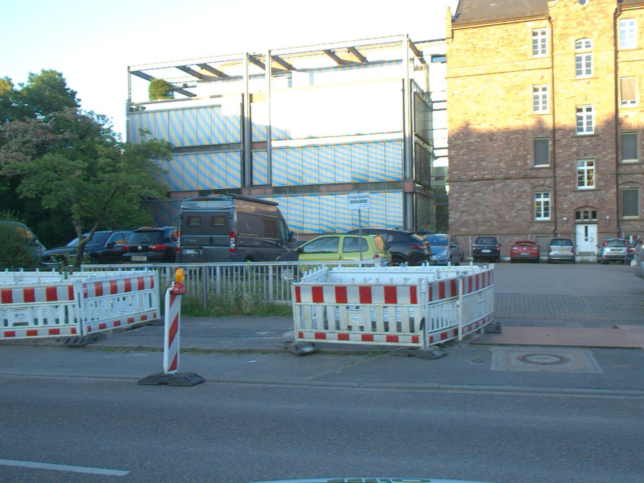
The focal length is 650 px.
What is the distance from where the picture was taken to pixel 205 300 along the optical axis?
15.2 meters

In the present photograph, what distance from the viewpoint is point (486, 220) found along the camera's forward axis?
4907cm

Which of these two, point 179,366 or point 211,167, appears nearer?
point 179,366

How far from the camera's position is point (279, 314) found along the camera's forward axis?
14.5 m

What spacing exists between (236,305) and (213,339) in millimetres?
3004

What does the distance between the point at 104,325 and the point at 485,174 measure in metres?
40.9

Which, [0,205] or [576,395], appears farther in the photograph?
[0,205]

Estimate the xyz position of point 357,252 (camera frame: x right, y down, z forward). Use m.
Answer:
(1.00, 0.28, 18.10)

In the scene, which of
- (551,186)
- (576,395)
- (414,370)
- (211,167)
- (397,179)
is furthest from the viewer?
(211,167)

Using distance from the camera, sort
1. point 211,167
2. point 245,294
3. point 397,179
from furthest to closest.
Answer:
point 211,167 → point 397,179 → point 245,294

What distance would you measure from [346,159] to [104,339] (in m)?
41.6

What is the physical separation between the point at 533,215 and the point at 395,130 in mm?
12312

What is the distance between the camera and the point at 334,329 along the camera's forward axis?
1199cm

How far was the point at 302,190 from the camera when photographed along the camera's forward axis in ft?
177

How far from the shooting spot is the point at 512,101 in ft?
159

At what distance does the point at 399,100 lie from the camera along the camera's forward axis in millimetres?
51040

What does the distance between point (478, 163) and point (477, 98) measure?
476cm

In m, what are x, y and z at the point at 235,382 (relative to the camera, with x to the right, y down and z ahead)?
(-1.15, 1.78, 8.68)

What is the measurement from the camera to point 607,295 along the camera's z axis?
15.4m

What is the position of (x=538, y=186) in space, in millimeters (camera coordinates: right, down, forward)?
(16108, -3899, 47876)

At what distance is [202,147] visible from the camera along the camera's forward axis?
57132 millimetres

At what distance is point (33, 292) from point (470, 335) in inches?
310

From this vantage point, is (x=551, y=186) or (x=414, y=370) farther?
(x=551, y=186)
